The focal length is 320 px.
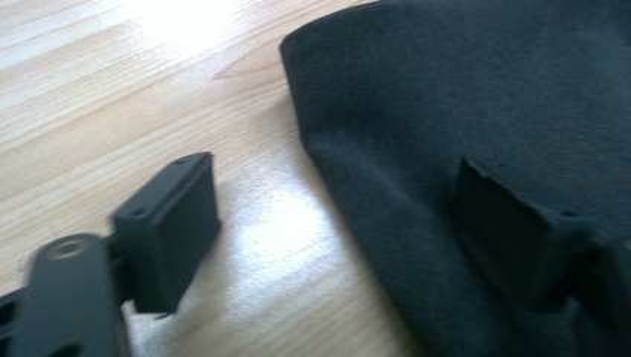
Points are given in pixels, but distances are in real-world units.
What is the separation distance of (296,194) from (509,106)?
3.29 inches

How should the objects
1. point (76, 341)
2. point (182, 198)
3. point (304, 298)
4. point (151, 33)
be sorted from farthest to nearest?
1. point (151, 33)
2. point (304, 298)
3. point (182, 198)
4. point (76, 341)

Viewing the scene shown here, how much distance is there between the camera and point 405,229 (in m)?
0.09

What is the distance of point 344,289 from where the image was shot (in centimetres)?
9.8

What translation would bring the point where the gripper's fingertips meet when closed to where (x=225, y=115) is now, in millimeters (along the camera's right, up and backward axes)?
(-38, 19, -11)

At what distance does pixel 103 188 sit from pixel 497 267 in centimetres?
11.8

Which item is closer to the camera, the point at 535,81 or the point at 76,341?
the point at 76,341

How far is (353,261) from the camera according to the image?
0.10 metres

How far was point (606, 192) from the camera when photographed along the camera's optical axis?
101mm

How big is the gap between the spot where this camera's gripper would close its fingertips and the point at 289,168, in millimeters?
15

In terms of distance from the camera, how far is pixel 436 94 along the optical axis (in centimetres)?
11.1

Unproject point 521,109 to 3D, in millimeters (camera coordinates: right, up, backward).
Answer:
(75, 25, -117)

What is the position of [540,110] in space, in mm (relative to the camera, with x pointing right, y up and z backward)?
(83, 25, -118)

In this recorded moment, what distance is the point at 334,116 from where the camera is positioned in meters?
0.10

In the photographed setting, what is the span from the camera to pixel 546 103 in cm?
12.0

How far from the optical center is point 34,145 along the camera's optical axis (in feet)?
0.36

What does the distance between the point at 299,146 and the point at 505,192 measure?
0.197 feet

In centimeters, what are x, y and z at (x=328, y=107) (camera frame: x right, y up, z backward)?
(0.4, 2.3, -10.3)

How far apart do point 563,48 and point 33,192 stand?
20.5 cm

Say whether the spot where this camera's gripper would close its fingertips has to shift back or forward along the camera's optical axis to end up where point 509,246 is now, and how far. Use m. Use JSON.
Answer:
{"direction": "back", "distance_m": 0.035}

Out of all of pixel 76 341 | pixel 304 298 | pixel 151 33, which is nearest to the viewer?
pixel 76 341

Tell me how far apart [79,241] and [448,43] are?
0.13 meters

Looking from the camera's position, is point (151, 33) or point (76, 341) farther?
point (151, 33)

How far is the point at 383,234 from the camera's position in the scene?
0.09 meters

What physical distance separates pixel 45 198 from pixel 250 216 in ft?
0.22

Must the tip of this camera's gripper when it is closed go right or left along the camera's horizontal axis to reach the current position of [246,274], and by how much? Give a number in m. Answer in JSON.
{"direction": "left", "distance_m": 0.026}
